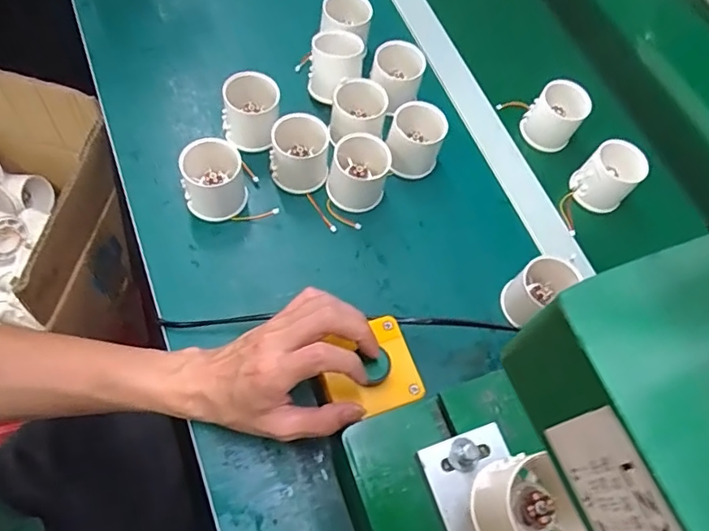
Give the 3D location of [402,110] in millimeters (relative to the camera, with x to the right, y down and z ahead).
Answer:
(44, -144, 499)

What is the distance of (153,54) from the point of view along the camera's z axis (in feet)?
2.725

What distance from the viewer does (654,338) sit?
0.104 m

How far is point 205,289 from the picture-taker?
455mm

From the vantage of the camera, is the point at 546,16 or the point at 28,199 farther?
the point at 546,16

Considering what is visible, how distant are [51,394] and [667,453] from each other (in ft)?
1.293

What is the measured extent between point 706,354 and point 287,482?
35.0cm

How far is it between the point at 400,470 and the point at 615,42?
1.233 metres

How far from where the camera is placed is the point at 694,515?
0.302ft

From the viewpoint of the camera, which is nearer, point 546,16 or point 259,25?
point 259,25

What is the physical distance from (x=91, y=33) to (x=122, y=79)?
9.5 cm

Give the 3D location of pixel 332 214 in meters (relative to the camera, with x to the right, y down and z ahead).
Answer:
(-0.021, -0.047, 0.500)

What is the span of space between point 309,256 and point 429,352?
0.135 metres

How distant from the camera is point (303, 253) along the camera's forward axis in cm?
47.9

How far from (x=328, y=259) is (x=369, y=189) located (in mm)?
79

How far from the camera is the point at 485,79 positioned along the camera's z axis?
4.271ft

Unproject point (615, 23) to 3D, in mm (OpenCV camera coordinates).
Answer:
(596, -554, 1234)

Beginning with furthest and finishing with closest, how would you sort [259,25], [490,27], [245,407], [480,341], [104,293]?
[490,27], [259,25], [104,293], [480,341], [245,407]

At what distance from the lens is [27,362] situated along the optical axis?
0.374 m

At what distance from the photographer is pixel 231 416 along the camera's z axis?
1.221 feet

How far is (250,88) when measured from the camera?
1.632ft

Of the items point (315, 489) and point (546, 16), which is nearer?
point (315, 489)

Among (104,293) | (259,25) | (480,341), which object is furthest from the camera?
(259,25)
